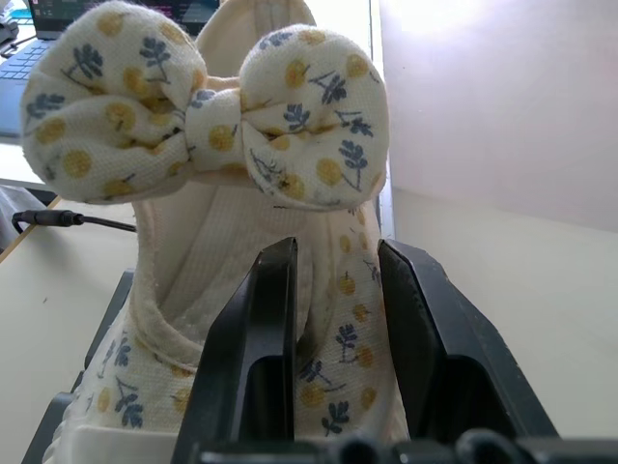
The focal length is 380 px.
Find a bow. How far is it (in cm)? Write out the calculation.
Location: (126, 118)
Endpoints: (22, 99), (386, 111)
Size in pixels = √((386 − 22)² + (111 − 99)²) = 364 px
True size ≈ 6.4 cm
Depth = focal length × true size / size in pixels = 380 × 6.4 / 364 = 6.7 cm
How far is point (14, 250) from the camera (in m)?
0.208
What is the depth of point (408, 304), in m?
0.075
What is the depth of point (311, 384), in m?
0.079
